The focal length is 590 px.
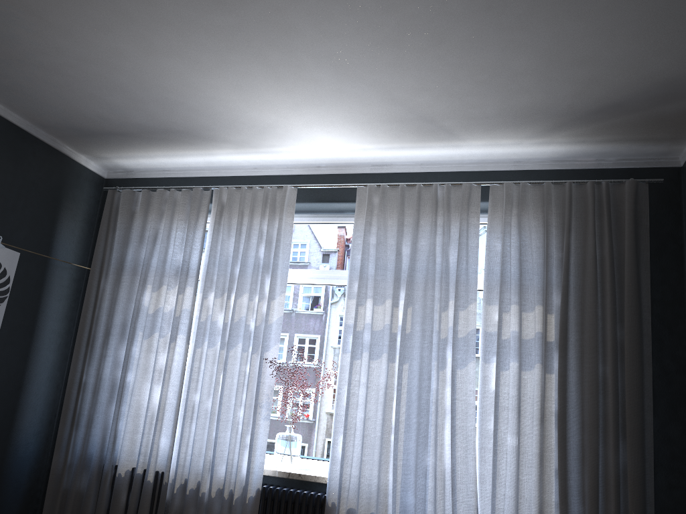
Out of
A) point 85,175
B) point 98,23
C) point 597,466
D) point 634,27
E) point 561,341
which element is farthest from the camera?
point 85,175

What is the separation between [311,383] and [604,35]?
2711 millimetres

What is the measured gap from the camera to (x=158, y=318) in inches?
170

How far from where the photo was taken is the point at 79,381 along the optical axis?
4.33 meters

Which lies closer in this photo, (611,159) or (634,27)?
(634,27)

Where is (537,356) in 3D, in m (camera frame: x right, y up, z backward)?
(1.15, -0.53, -3.52)

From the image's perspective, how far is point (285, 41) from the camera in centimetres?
293

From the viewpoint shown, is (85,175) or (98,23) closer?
(98,23)

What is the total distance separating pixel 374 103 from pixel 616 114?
1.35 metres

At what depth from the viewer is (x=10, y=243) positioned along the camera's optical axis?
13.3 feet

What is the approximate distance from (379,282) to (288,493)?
1463 mm

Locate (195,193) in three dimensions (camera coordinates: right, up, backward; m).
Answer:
(-1.10, 0.54, -4.43)

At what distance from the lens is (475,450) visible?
3.47 meters

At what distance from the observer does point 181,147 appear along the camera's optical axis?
4.32 meters

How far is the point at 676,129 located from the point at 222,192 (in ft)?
9.72

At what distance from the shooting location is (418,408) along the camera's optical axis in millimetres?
3610

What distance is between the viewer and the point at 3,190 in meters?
3.99

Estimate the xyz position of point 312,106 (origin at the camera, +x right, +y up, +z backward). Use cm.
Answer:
(-18, 96, -354)

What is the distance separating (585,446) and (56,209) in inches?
156

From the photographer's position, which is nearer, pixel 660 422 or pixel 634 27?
pixel 634 27

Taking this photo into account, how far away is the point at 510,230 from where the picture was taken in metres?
3.73

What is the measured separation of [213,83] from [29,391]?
2.61 m

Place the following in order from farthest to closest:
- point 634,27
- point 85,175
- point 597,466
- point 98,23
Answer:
point 85,175, point 597,466, point 98,23, point 634,27
